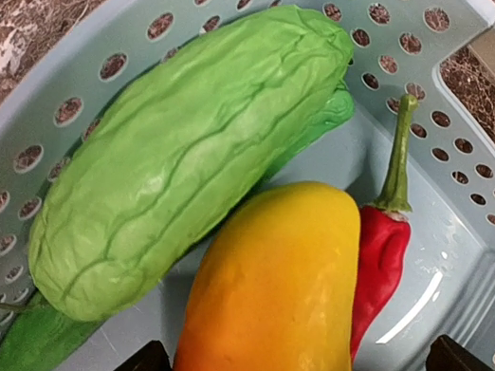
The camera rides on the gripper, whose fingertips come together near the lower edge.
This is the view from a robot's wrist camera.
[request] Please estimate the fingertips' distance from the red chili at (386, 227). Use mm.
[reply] 58 millimeters.
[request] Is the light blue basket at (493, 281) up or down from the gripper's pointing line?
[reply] Down.
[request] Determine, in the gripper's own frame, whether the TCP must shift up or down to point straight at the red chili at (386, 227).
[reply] Up.
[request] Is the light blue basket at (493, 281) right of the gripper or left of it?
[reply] Right.
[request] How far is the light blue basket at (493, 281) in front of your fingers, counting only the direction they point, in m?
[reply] 0.059 meters.
